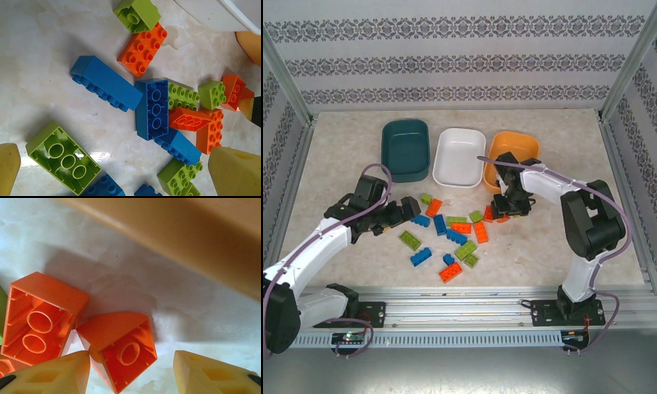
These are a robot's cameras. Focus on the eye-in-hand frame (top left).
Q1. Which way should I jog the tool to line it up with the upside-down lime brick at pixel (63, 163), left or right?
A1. Left

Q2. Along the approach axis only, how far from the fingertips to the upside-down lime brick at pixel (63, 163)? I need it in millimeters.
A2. 48 millimeters

